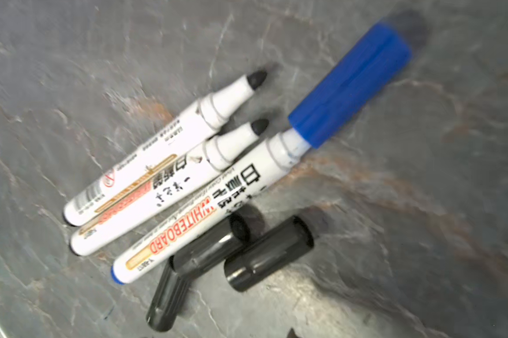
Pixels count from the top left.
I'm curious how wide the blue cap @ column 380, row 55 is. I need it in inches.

0.5 inches

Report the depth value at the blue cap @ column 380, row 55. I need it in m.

0.079 meters

